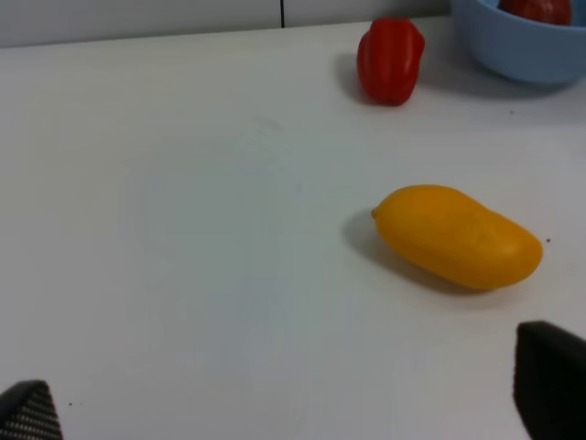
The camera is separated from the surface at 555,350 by 10.8 centimetres.
